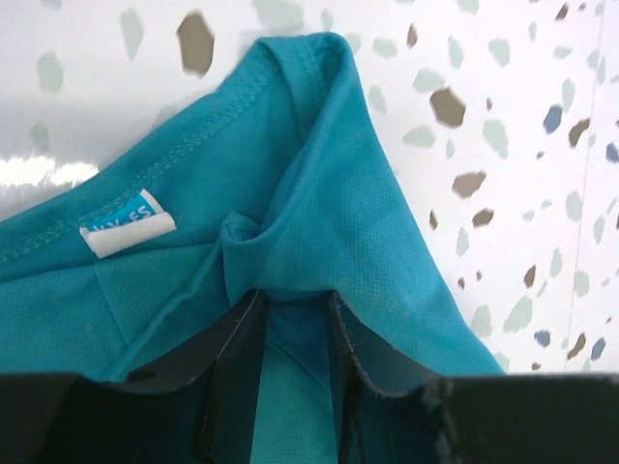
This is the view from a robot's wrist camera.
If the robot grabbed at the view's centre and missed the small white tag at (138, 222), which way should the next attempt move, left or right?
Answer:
left
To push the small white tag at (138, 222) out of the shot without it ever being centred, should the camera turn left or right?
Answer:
right
